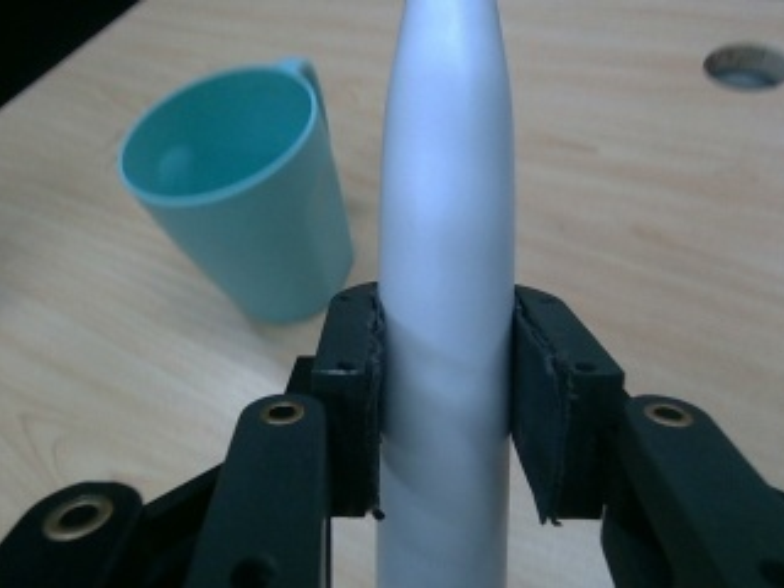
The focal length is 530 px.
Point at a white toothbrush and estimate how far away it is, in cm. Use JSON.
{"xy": [444, 246], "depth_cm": 8.8}
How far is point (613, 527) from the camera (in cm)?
7.3
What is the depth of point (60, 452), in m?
0.264
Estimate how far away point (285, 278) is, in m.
0.255
